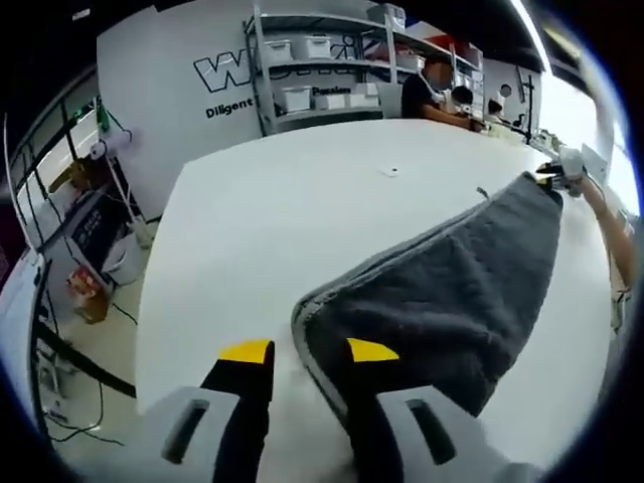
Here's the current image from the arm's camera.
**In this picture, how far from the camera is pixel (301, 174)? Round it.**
Roughly 41 cm

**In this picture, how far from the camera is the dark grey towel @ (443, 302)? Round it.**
Roughly 15 cm

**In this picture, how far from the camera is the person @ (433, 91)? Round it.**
Roughly 104 cm

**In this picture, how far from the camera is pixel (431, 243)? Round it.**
Roughly 21 cm

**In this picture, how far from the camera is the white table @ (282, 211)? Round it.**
Roughly 31 cm

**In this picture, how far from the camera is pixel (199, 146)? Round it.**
Roughly 195 cm

